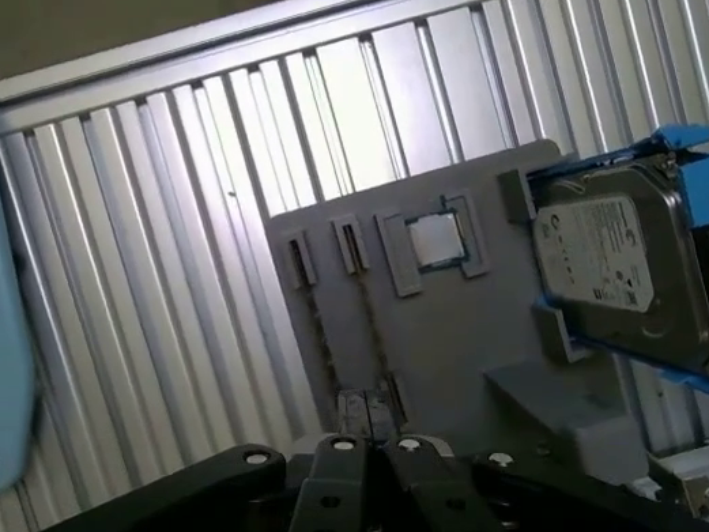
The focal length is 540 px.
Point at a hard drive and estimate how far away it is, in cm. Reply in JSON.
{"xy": [633, 251], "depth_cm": 25.5}
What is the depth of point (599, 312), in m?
0.302
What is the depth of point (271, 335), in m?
0.375
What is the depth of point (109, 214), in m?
0.370
